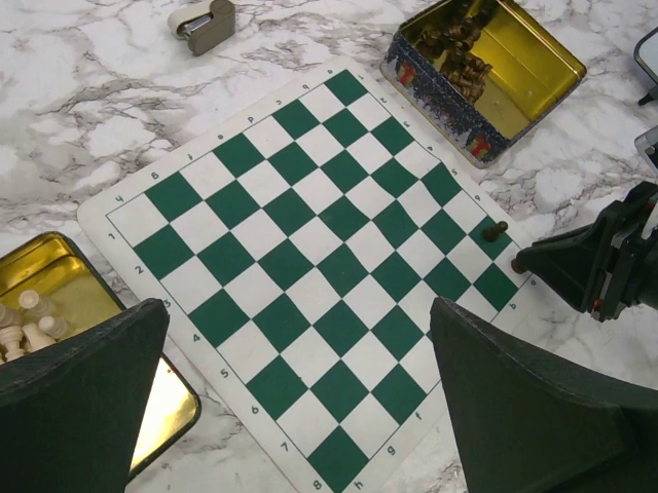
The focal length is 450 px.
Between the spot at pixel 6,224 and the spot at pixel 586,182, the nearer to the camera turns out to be the spot at pixel 6,224.
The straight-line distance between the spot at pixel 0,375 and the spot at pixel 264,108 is 40.3 cm.
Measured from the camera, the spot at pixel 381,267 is 41.6 cm away.
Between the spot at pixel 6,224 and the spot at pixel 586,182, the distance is 59.0 cm.
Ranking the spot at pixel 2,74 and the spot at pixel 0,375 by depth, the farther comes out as the spot at pixel 2,74.
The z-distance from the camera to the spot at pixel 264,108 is 45.0 cm.
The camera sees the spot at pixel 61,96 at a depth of 40.3 cm.
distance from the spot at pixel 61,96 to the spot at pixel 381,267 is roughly 33.7 cm
